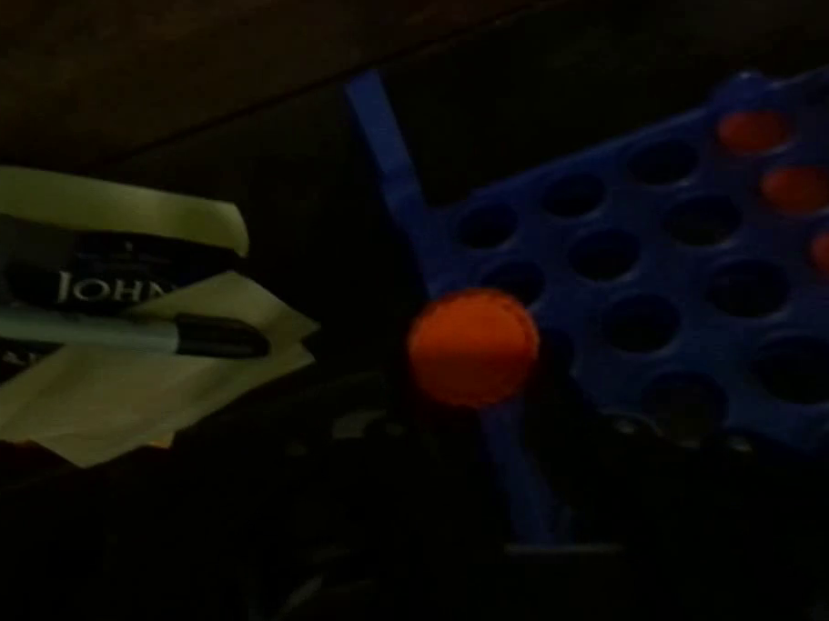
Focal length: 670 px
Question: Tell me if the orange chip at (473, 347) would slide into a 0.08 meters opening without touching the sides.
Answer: Yes.

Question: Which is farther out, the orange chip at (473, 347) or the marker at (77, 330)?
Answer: The marker.

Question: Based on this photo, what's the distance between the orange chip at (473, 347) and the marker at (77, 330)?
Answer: 21.3 centimeters.

